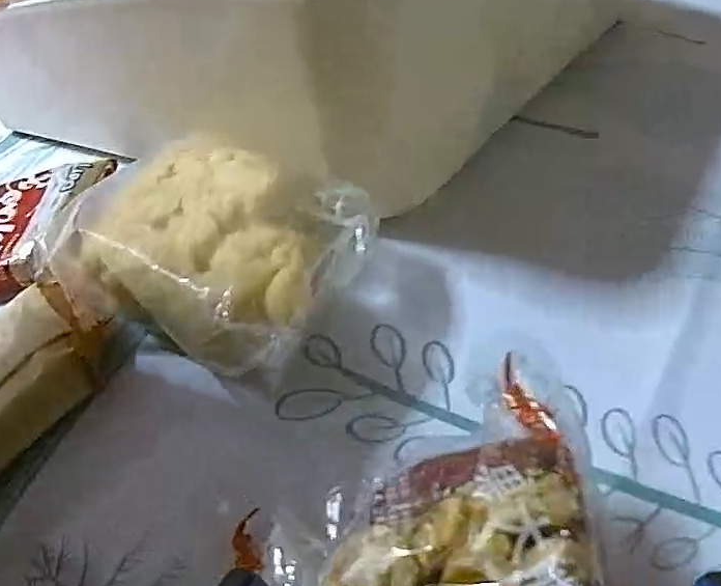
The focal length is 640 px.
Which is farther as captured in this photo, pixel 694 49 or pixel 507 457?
pixel 694 49

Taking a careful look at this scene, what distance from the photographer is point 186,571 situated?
13.5 centimetres

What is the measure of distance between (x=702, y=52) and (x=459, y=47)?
172 mm

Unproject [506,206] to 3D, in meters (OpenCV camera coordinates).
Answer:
(0.045, -0.028, 0.199)

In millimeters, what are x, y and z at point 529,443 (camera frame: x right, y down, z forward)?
(31, 27, 112)

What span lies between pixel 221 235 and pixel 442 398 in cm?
7.2

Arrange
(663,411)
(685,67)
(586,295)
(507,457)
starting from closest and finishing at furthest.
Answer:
(507,457)
(663,411)
(586,295)
(685,67)

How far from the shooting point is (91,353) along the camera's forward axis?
0.578ft

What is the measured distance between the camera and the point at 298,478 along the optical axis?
14.7cm

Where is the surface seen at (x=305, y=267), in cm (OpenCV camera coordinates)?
(-1.3, -0.6, 15.4)

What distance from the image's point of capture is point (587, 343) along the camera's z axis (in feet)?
0.519

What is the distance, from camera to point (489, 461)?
110 millimetres

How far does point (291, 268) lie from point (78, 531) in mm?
87

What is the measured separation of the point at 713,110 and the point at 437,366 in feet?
0.556

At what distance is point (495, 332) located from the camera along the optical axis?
0.544 ft

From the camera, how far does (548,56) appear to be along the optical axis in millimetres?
230

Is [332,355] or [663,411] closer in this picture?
[663,411]

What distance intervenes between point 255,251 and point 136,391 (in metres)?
0.056

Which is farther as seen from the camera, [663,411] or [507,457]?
[663,411]

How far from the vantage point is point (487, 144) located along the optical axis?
22.4cm

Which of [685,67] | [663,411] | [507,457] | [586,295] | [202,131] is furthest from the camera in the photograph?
[685,67]

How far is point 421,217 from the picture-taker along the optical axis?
0.661 ft

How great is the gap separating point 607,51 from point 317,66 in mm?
178
